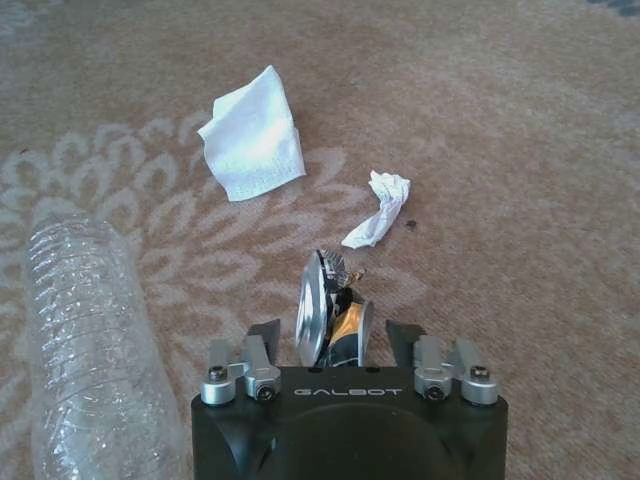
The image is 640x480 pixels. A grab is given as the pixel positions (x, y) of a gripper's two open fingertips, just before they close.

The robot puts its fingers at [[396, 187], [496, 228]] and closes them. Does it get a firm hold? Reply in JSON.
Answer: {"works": false, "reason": "finger_hits_object"}

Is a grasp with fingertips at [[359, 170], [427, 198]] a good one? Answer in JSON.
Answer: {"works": true}

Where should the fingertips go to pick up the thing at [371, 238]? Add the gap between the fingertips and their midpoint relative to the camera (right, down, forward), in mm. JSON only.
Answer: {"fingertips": [[352, 205], [422, 224]], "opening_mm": 57, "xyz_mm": [56, -22, 310]}

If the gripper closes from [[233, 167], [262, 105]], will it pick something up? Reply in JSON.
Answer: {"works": false, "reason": "finger_hits_object"}

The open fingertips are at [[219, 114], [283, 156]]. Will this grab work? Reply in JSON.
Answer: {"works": false, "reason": "slips"}

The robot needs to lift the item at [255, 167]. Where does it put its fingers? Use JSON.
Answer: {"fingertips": [[198, 146], [297, 122]]}

